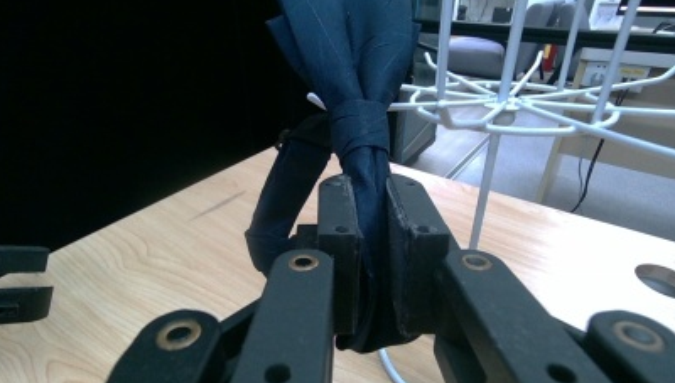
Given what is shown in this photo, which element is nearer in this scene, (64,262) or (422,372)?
(422,372)

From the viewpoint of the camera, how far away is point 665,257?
0.39m

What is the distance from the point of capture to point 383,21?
11.7 centimetres

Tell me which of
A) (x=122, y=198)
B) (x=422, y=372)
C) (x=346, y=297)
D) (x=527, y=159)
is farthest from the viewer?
(x=527, y=159)

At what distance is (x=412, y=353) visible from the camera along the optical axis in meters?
0.29

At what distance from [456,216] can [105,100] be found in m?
1.00

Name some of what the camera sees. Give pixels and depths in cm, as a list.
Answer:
- cloth (358, 61): 11.8 cm

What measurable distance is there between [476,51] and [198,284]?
283.5 cm

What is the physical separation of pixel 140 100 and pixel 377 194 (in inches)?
46.57

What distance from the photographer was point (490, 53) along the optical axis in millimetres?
2687

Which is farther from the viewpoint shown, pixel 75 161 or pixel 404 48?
pixel 75 161

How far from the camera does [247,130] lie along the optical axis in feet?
4.83

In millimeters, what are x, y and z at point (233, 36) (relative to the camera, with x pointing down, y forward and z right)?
(-547, 1283, -365)

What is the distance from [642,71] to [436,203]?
1109 mm

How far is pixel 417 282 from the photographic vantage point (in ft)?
0.26

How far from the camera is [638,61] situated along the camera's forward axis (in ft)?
3.66

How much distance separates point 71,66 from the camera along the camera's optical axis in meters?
0.92

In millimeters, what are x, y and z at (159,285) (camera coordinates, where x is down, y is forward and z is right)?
(91, 355, -172)
